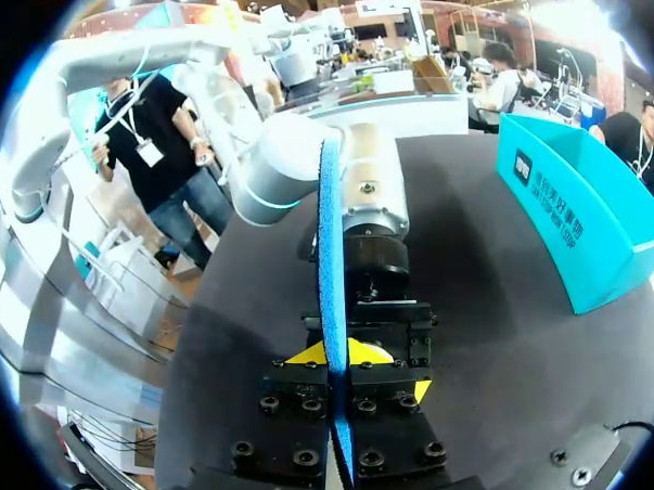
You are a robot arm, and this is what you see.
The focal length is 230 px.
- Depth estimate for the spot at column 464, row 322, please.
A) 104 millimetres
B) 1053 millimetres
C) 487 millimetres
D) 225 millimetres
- D
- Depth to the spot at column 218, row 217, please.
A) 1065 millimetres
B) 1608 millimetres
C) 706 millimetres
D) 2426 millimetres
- A
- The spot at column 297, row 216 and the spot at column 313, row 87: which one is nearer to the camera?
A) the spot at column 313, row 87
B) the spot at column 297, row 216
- B
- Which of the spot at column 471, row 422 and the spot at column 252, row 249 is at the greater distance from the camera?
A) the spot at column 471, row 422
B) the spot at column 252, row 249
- B
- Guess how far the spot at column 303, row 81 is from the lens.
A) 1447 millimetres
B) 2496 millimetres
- A
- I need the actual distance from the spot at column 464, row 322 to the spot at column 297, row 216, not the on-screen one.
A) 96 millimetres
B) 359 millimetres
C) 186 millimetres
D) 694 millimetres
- B
